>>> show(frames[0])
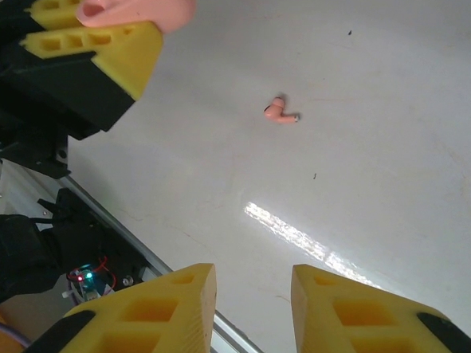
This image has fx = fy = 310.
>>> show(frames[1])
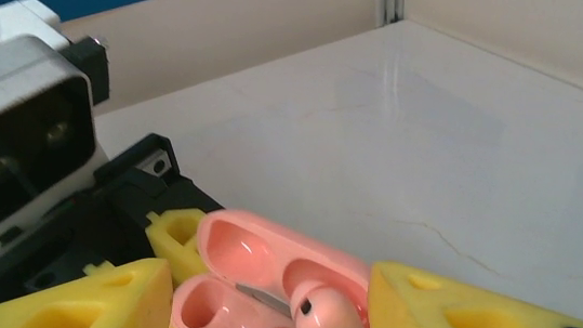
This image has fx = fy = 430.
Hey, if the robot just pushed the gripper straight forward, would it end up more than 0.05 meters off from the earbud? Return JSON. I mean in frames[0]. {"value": false}
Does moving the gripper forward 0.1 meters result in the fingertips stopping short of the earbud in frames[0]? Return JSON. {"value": true}
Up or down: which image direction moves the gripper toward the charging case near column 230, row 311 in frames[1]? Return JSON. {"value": "down"}
